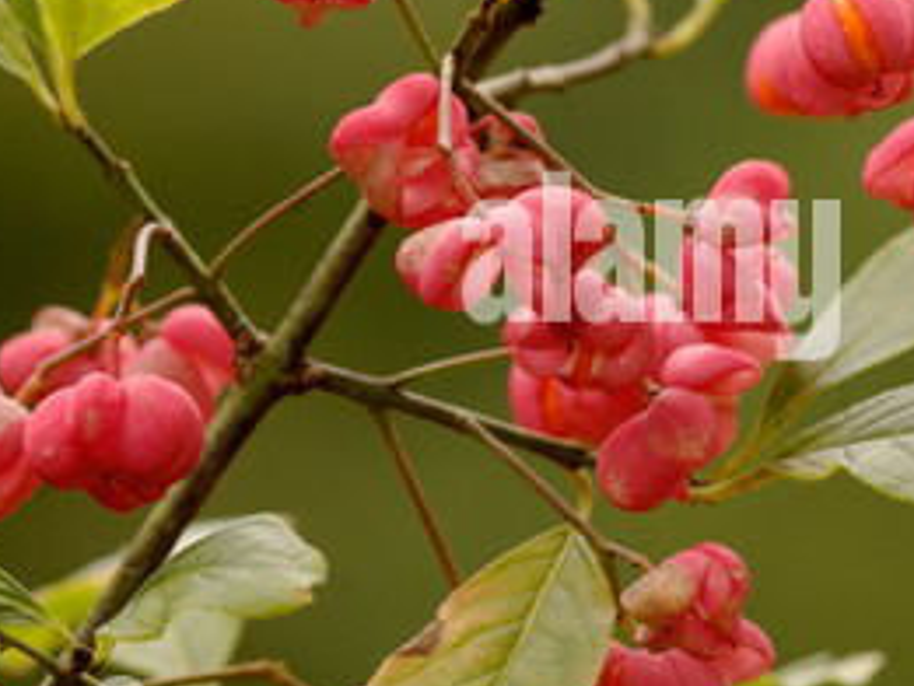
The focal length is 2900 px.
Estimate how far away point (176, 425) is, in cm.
21.6
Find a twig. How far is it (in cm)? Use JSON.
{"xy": [432, 411], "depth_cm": 22.6}
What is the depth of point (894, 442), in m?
0.225
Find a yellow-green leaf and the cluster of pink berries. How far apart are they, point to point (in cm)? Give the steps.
Yellow-green leaf: pixel (478, 684), depth ≈ 21.4 cm
Cluster of pink berries: pixel (572, 302), depth ≈ 20.6 cm
Offset in the image plane ≈ 2.9 cm
Depth offset = 21.4 − 20.6 = 0.8 cm
Total distance = √(offset in the image plane² + depth offset²) = √(2.9² + 0.8²) = 3.0 cm
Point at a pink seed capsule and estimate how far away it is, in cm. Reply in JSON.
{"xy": [117, 439], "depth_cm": 21.4}
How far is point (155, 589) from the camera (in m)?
0.225
